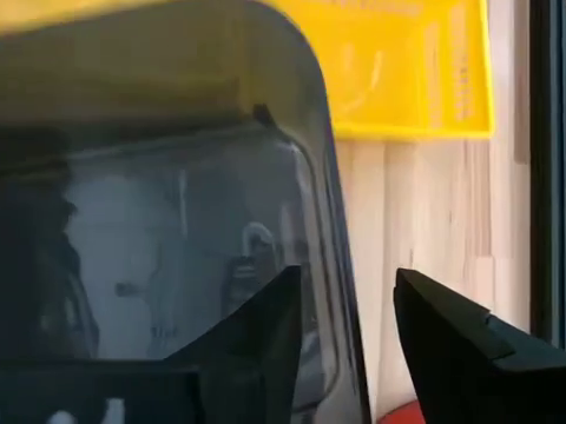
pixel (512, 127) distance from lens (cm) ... 29.8
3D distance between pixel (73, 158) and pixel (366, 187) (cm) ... 18.0
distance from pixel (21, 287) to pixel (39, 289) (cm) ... 0.8
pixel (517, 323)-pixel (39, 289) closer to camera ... pixel (39, 289)
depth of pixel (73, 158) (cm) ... 22.3
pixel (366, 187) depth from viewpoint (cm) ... 26.6
